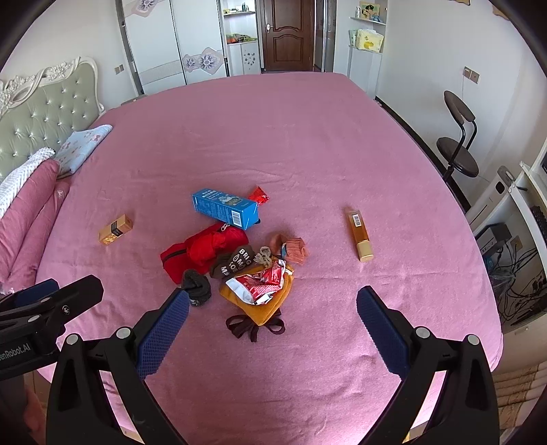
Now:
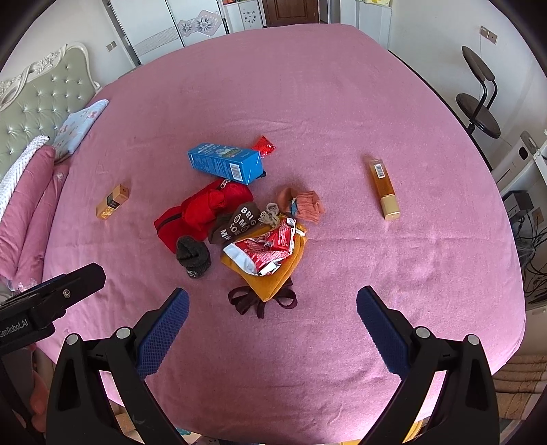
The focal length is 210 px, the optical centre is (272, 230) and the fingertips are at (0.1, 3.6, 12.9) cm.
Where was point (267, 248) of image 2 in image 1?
[262, 283]
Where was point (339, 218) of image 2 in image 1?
[321, 261]
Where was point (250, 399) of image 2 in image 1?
[242, 414]
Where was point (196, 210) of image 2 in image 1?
[200, 248]
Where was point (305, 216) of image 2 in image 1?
[292, 258]
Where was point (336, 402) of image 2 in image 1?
[321, 414]
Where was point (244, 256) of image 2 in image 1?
[243, 289]
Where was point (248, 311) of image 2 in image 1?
[243, 336]
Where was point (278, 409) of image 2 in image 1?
[268, 422]
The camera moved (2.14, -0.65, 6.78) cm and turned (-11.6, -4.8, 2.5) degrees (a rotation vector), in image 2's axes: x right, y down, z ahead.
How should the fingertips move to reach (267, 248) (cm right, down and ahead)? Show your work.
In image 1: (262, 283)
Lens distortion: small
With the camera's turn undone = (262, 283) rotated by (11.6, 4.8, -2.5) degrees = (281, 239)
Disparity in x = 281 - 267 = 14 px
Pixels from centre = 281 - 272 = 9 px
Depth = (focal length × move right - pixels from centre × move ahead) / disparity = (210 × 2.14 - 9 × 6.78) / 14 = (449.4 - 61.02) / 14 = 388.38 / 14 = 27.7 cm
Right of the camera = (x - centre x) × depth / focal length = (267 - 272) × 27.7 / 210 = -0.7 cm
Down from the camera = (y - centre y) × depth / focal length = (248 - 230) × 27.7 / 210 = 2.4 cm
From the fingertips = (right, down, depth) - fingertips = (-0.7, 2.4, 27.7) - (0.1, 3.6, 12.9) = (-0.8, -1.2, 14.8) cm
Between the fingers? no
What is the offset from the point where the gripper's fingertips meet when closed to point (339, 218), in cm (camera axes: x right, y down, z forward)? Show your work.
In image 1: (321, 261)
Lens distortion: small
With the camera's turn undone = (321, 261) rotated by (11.6, 4.8, -2.5) degrees = (340, 216)
Disparity in y = 216 - 218 = -2 px, too small to triangulate
Estimated depth ≈ 35.1 cm
Right of the camera ≈ 11.7 cm
Down from the camera ≈ -1.9 cm
From the fingertips = (right, down, depth) - fingertips = (11.7, -1.9, 35.1) - (0.1, 3.6, 12.9) = (11.6, -5.5, 22.2) cm
Between the fingers? no
